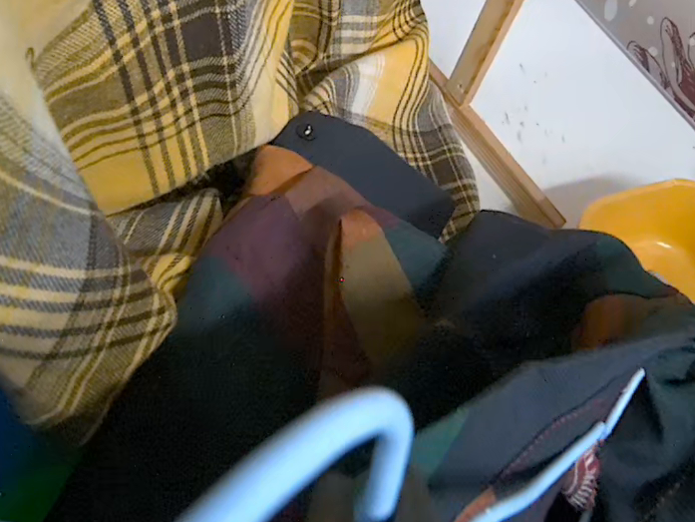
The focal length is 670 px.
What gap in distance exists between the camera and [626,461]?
0.901 ft

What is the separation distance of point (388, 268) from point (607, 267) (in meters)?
0.10

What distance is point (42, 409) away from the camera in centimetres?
22.3

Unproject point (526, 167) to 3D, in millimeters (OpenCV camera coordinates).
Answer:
(159, -80, 589)

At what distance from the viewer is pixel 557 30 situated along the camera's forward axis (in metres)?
0.70

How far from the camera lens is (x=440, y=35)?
2.137ft

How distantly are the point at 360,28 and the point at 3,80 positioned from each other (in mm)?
409

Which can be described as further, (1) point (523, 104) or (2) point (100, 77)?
(1) point (523, 104)

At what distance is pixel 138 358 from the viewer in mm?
262

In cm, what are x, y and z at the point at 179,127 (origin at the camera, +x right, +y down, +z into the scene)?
(-7.4, -5.6, 29.0)

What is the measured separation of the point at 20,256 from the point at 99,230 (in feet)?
0.11

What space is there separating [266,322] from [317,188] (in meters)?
0.07

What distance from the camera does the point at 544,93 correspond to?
0.64m

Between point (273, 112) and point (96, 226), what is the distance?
0.602 feet

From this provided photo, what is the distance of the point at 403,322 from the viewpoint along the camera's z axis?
306 mm

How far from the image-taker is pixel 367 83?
483mm

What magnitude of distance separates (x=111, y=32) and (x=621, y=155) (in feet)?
1.75

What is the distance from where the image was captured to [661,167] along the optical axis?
24.79 inches

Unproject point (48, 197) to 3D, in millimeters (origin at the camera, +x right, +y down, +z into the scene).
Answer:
(-71, -15, 159)

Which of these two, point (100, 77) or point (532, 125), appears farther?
point (532, 125)
